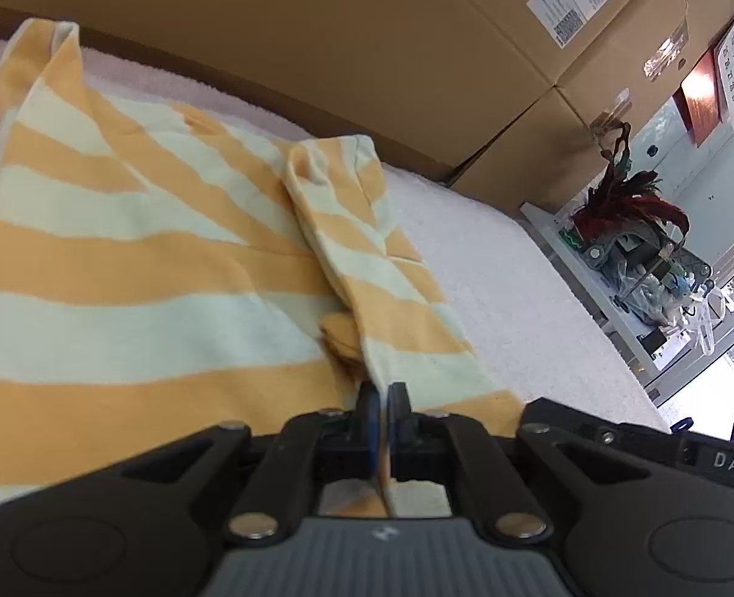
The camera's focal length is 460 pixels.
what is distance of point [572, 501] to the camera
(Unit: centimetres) 6.4 centimetres.
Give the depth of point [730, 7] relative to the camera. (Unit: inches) 16.2 inches.
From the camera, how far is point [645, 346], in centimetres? 48.8 centimetres.
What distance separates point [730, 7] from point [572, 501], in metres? 0.780 metres.
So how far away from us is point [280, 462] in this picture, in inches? 3.1 inches.
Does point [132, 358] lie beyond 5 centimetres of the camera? Yes.
